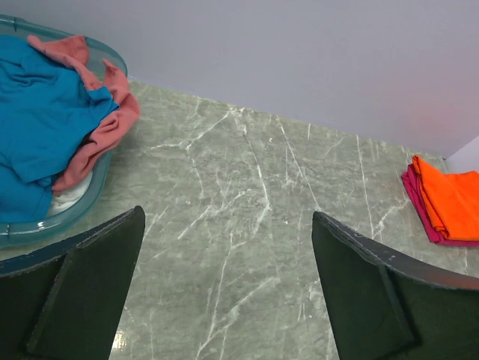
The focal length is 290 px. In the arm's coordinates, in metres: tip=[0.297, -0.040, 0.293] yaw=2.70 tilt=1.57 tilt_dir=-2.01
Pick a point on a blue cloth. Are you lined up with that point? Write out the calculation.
Blue cloth: pixel (49, 112)
Going straight down, the gripper lands at: (151, 334)
Error right in the picture ≈ -0.182 m
Error up in the picture ≈ 0.207 m
Picture right, in the arm's axes = (cos(yaw), sin(yaw)) = (cos(2.70), sin(2.70)) = (-0.904, 0.427)
Picture up, in the arm's axes = (-sin(yaw), cos(yaw)) = (-0.427, -0.904)
Move = error right × picture right + error up × picture up = -0.182 × (-0.904, 0.427) + 0.207 × (-0.427, -0.904) = (0.076, -0.265) m
New position = tip + move = (0.297, -0.040) + (0.076, -0.265) = (0.373, -0.305) m
Distance to move = √(0.076² + (-0.265)²) = 0.276 m
Lined up (within 0.02 m)? 0.276 ≥ 0.02, so no
